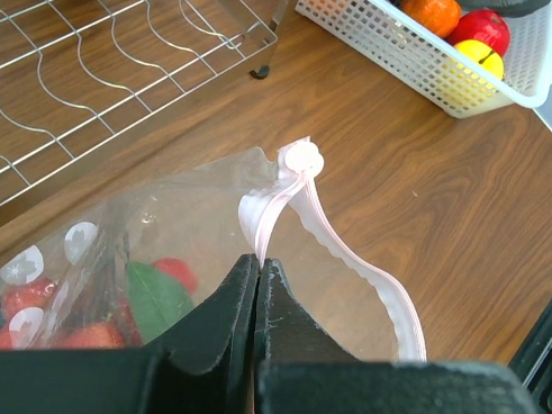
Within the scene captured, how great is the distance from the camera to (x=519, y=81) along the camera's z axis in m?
0.529

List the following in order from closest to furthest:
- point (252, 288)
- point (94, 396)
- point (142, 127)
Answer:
point (94, 396) < point (252, 288) < point (142, 127)

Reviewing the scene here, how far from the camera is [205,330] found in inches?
3.46

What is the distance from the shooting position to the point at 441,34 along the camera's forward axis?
55.6cm

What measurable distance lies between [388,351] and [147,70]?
375 millimetres

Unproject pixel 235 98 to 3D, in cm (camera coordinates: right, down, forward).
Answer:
(-4.4, -11.8, 47.6)

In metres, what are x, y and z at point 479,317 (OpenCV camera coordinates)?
(0.226, 0.123, 0.483)

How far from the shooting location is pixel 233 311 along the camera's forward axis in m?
0.099

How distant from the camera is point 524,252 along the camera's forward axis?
1.763 feet

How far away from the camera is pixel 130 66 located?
444 mm

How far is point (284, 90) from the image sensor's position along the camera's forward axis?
1.643ft

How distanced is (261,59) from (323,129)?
0.107m

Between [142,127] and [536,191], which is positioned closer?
[142,127]

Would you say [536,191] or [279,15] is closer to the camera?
[279,15]

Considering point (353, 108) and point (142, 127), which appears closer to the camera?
point (142, 127)

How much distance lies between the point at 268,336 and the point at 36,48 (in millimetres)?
438

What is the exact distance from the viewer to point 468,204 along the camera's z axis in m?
0.532

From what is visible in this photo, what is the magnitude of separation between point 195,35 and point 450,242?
1.226ft

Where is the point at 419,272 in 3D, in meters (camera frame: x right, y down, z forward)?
(0.157, 0.072, 0.478)

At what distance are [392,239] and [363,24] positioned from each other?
0.806 ft

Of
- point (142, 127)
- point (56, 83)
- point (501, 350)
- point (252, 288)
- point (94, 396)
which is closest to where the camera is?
point (94, 396)

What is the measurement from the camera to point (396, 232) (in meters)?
0.485

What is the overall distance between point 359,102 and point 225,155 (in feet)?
0.618
